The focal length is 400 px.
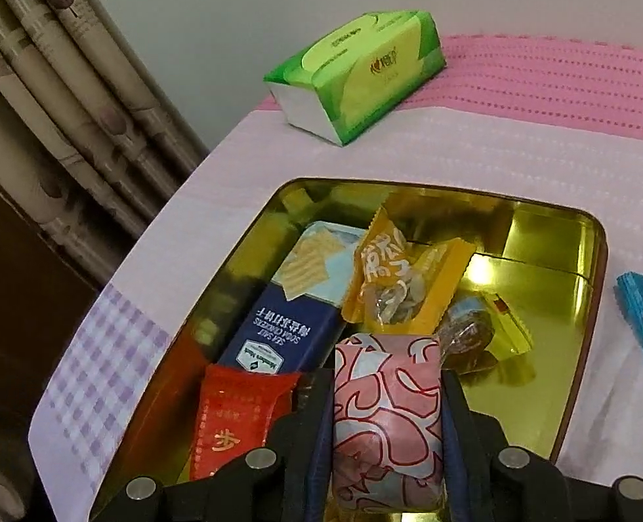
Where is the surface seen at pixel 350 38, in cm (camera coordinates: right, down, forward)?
(1.8, -18.7, 30.4)

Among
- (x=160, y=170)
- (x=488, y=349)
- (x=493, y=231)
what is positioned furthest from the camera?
(x=160, y=170)

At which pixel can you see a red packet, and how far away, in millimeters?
[232, 418], 183 millimeters

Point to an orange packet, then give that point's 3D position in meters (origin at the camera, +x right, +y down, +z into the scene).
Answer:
[396, 273], at (0.034, 0.006, 0.181)

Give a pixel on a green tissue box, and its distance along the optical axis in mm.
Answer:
(357, 77), 291 mm

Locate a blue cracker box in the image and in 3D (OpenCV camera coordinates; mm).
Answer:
[285,332], at (-19, 37, 209)

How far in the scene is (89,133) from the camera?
0.766 metres

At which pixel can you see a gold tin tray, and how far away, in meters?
(547,254), 0.166 meters

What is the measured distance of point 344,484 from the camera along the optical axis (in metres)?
0.097

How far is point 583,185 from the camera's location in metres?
0.195

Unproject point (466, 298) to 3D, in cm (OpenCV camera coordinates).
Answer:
(6.3, 1.6, 16.9)

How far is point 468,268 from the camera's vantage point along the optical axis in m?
0.195

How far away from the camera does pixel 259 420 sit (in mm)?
175

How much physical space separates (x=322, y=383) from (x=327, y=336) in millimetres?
94

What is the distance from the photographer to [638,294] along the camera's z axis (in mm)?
135

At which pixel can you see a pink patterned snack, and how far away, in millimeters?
[390,424], 96 millimeters

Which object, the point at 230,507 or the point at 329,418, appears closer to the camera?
the point at 230,507

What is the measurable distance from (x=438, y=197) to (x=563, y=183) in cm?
8.9

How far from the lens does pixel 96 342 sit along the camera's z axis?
1.067ft

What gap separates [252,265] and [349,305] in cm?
6.9

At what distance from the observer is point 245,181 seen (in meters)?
0.355

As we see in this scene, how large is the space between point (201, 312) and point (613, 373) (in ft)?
0.660

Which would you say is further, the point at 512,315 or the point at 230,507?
the point at 512,315
